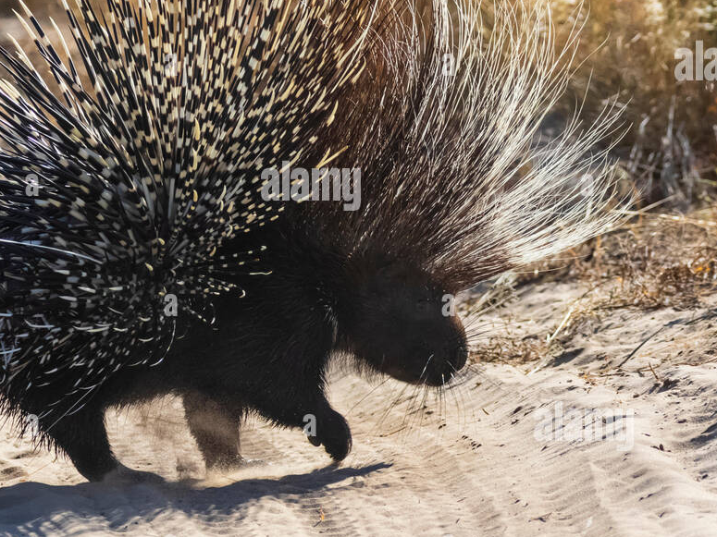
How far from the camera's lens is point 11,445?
4655 millimetres

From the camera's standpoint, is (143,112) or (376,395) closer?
(143,112)

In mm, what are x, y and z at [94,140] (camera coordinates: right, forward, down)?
(-842, 3563, -407)

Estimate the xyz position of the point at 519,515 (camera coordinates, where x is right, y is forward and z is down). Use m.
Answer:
(0.51, 3.66, 0.79)

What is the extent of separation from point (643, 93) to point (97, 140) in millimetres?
3459

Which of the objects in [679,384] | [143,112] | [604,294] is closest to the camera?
[143,112]

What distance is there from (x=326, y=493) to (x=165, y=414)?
105cm

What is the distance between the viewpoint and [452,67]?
3.92 m

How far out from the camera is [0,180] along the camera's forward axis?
12.2 feet

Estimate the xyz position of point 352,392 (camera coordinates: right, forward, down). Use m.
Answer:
(-0.03, 5.21, 0.57)

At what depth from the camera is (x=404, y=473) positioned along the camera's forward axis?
4.21 metres

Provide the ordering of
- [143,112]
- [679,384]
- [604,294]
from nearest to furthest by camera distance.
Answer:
[143,112] < [679,384] < [604,294]

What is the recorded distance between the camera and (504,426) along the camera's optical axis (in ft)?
14.8

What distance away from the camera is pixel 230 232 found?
3784 mm

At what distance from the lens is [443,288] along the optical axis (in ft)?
13.9

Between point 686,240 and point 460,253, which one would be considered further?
point 686,240

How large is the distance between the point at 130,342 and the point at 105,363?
116mm

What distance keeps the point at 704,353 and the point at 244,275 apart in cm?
186

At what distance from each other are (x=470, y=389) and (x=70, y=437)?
1.78 metres

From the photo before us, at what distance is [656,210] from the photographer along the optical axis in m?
5.93

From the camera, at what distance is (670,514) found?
3.43 meters

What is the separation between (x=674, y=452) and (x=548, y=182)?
1.08 metres

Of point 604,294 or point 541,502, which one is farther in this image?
point 604,294
